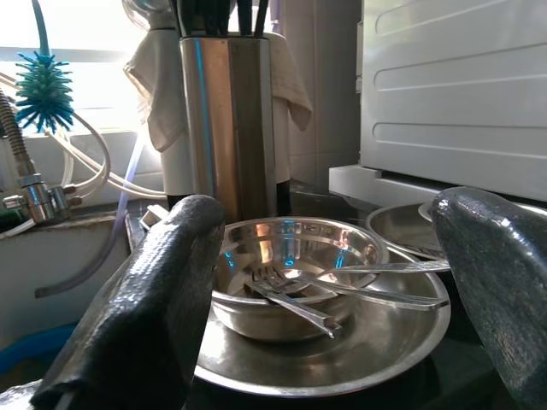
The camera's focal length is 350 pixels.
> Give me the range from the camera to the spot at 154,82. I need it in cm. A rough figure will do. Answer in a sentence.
That's 46 cm.
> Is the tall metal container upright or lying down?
upright
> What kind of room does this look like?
a kitchen
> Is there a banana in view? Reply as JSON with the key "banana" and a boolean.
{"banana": false}
